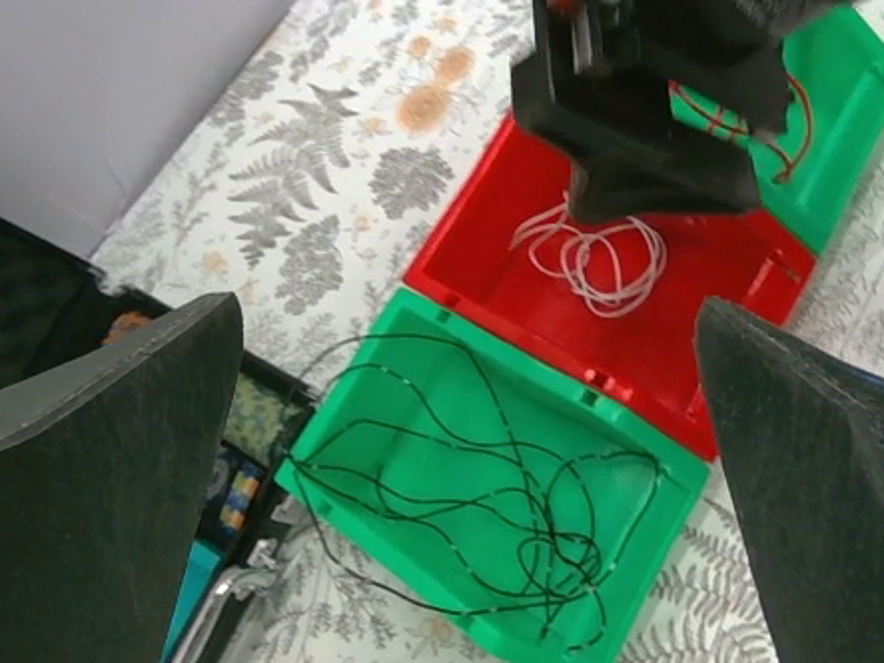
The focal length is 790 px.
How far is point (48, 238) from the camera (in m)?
0.59
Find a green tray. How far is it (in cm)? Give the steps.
Position in the image: (621, 534)
Edge pixels: (327, 399), (651, 584)
Span in the image = √((651 - 327)² + (584 - 399)²) = 373 px
Real span ≈ 18.2 cm
Distance = focal length · real span / span in the image = 790 · 18.2 / 373 = 38.5 cm
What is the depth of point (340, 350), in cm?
51.2
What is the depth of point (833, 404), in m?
0.09
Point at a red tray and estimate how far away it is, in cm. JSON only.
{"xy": [745, 260], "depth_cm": 42.8}
